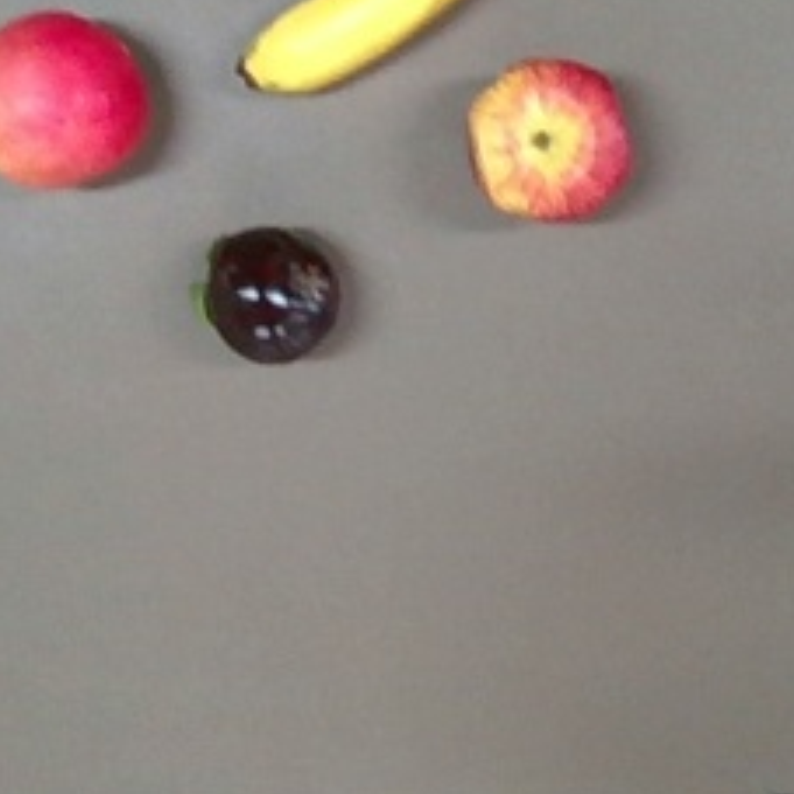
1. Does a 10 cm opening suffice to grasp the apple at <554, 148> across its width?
Yes
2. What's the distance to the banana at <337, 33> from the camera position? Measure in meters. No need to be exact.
0.58 m
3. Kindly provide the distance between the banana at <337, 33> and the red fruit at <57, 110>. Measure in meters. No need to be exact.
0.12 m
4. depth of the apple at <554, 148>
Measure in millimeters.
558 mm
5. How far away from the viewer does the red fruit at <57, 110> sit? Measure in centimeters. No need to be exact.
56 cm
